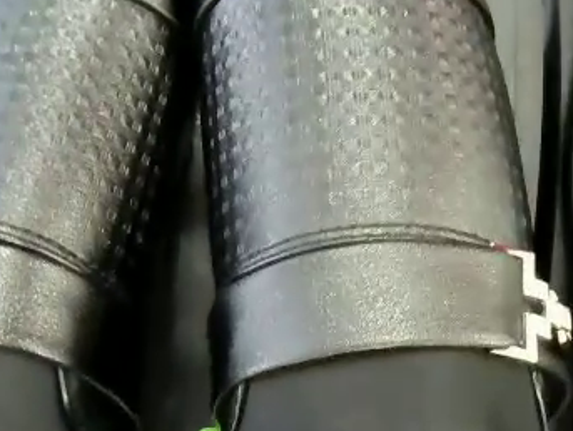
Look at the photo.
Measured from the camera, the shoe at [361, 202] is 109 mm away.
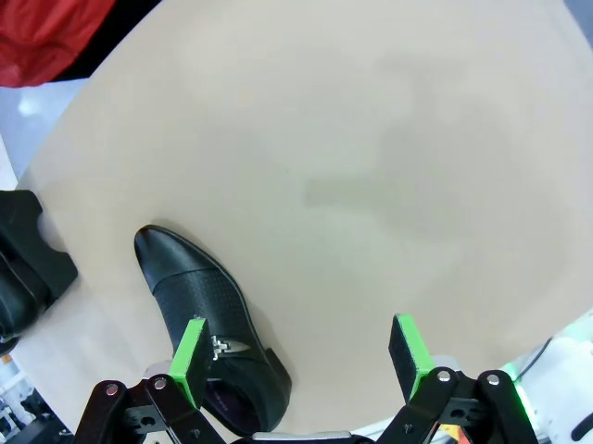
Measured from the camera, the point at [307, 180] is 334 mm away.
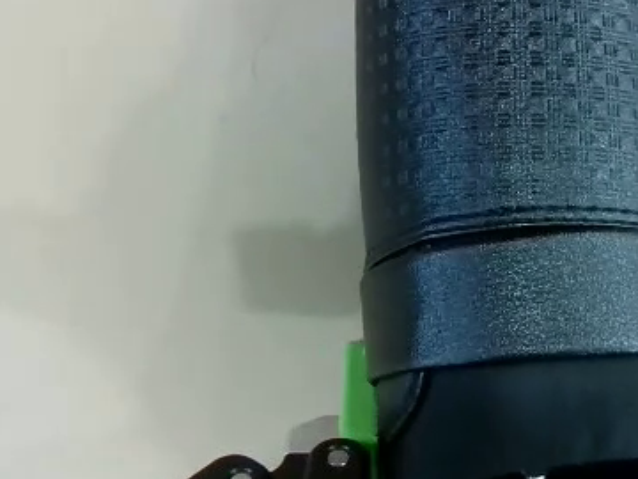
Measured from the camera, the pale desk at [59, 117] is 183 mm away.
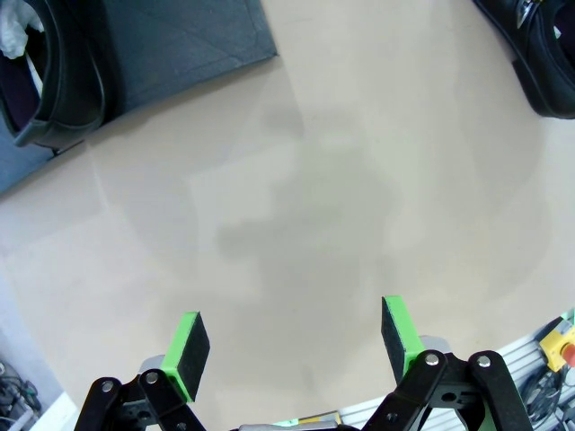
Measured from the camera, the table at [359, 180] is 301 mm away.
